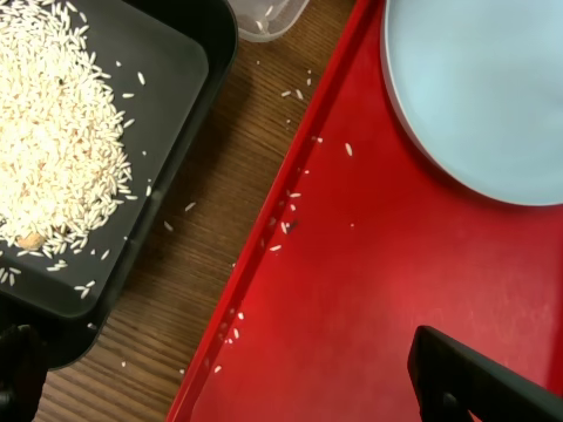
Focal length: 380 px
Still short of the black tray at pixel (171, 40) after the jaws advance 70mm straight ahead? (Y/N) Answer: Y
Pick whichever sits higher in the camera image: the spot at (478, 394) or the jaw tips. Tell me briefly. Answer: The jaw tips are higher in the camera image.
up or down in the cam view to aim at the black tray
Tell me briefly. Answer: Up, in its own frame.
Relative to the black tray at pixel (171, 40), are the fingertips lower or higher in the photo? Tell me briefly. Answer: The fingertips are lower in the photo.
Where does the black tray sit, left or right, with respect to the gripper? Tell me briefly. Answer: Left for the black tray.
